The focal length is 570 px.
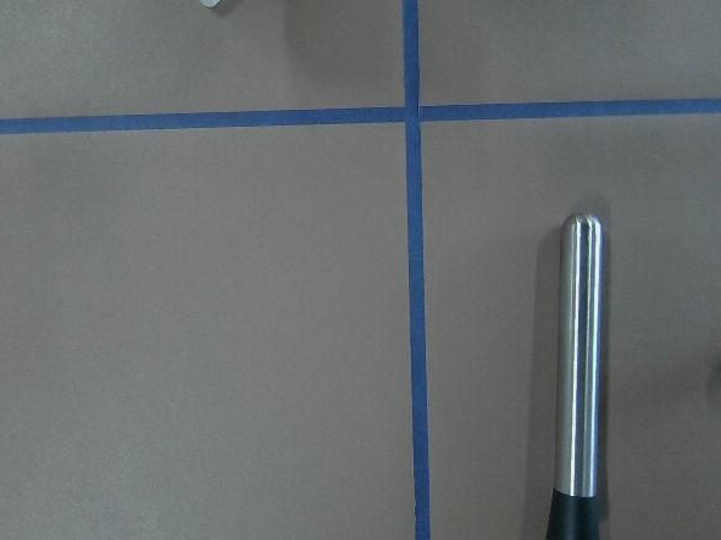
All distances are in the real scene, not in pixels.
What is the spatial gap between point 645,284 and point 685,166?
0.261 ft

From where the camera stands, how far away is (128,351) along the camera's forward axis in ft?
1.208

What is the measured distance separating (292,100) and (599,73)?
197mm

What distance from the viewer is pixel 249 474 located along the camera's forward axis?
1.211 ft

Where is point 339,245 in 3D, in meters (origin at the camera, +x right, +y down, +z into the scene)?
(-0.013, -0.016, 0.367)

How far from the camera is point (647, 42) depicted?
364mm

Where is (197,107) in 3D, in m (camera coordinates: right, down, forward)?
(-0.105, -0.104, 0.365)

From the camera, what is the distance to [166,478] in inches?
14.54

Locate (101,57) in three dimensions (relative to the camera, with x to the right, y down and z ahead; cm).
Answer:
(-16.7, -13.7, 36.5)

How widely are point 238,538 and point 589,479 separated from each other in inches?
8.94

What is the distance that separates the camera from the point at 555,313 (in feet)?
1.202

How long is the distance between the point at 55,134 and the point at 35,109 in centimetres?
2.1

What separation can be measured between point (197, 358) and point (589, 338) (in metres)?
0.248

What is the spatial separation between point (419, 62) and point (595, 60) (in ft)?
0.370

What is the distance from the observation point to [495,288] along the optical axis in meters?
0.367

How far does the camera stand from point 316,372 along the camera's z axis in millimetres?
368

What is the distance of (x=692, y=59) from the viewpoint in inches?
14.32

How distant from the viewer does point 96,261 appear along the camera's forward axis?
0.367 m
